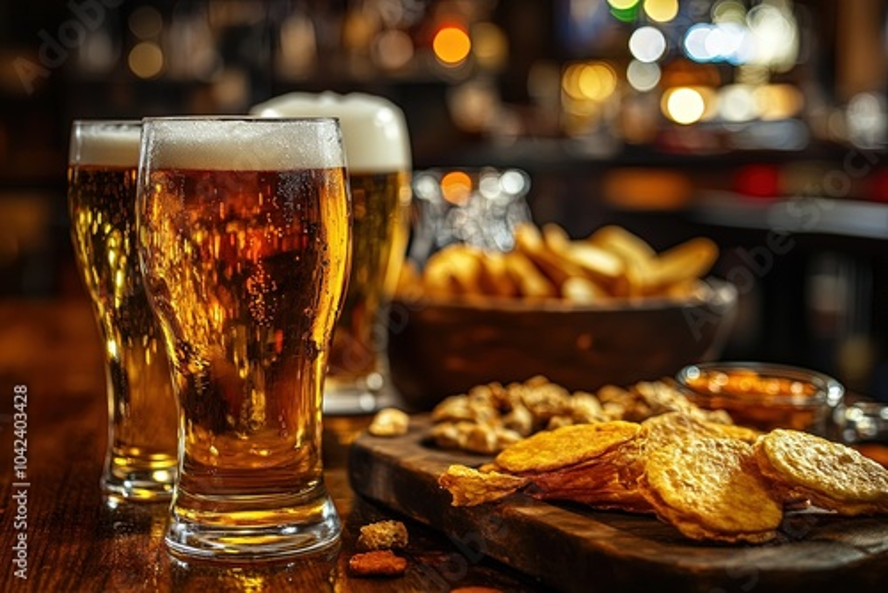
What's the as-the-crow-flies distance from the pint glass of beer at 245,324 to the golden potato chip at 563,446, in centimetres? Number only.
12.4
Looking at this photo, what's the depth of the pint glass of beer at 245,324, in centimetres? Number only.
73.7
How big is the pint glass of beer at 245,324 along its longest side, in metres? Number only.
0.159
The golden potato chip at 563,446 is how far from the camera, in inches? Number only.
29.6
